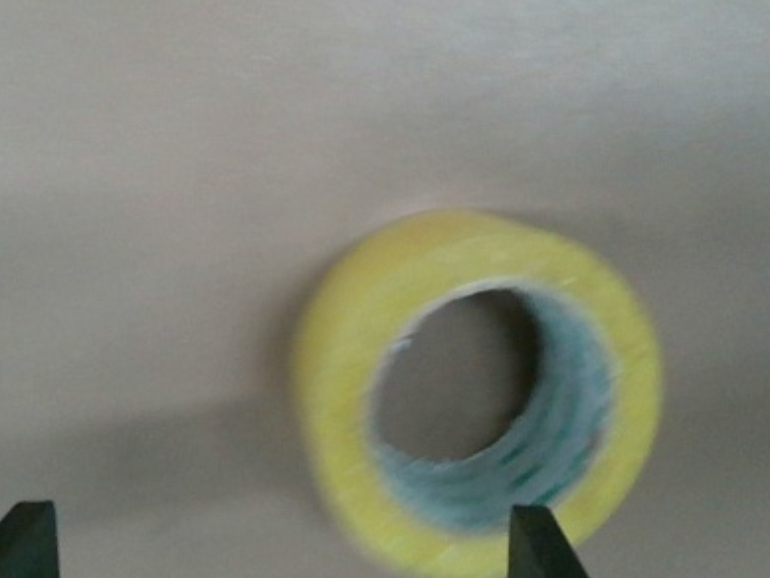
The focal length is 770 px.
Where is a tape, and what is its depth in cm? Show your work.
Location: (428, 517)
Endpoints: (312, 462), (642, 309)
Span in pixels = sqrt((642 - 312)^2 + (462 - 309)^2) = 364 px
Physical span: about 11.0 cm
Distance from the camera = focal length * physical span / span in pixels = 770 * 11.0 / 364 = 23.3 cm
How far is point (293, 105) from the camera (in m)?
0.245
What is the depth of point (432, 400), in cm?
26.9
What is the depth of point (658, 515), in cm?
29.3
